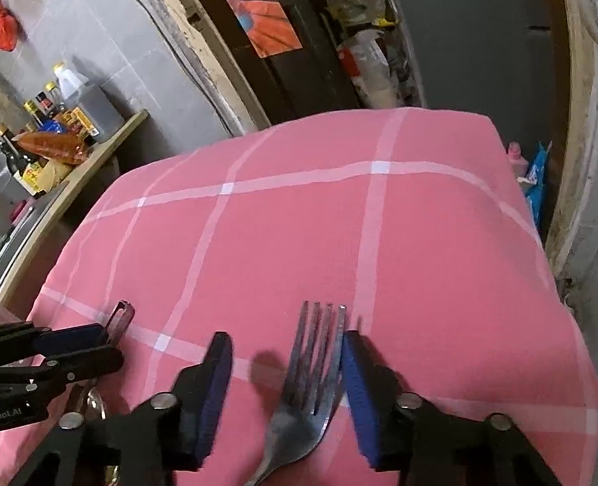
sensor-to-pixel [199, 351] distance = 143 millimetres
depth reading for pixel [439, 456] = 54 millimetres
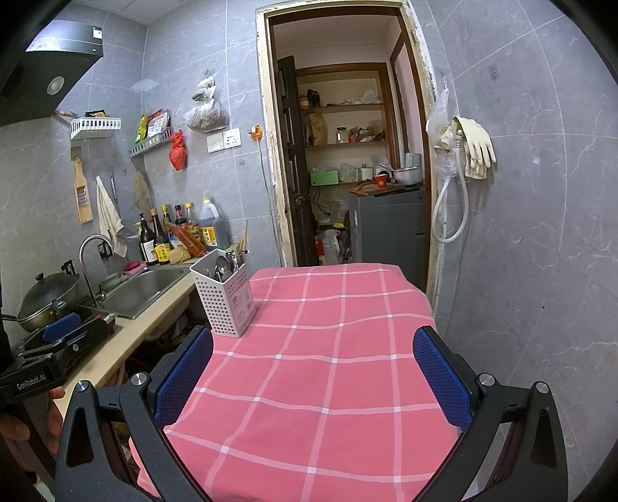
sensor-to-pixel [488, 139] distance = 564 millimetres
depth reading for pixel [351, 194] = 1536 millimetres
